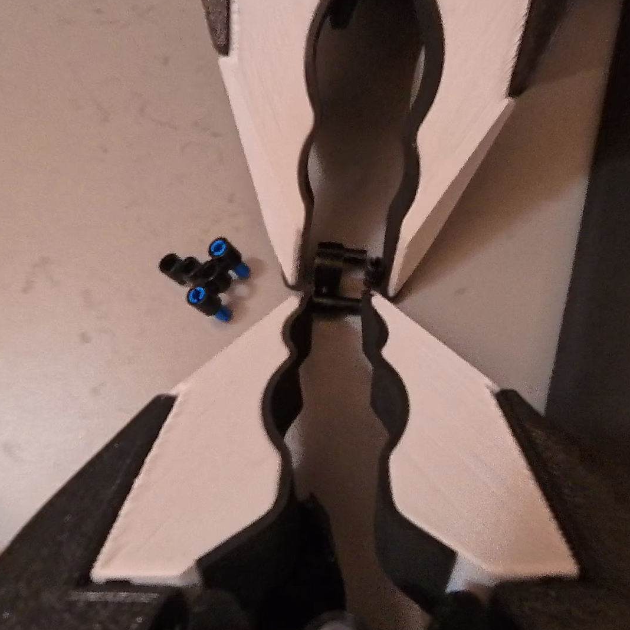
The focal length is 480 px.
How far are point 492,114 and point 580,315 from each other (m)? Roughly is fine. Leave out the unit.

0.07

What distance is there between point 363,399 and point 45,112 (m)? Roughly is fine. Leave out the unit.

0.15

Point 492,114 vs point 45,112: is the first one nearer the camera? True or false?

True.

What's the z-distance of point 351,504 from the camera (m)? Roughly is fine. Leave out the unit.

0.14

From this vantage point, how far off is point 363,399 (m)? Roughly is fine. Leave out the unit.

0.15

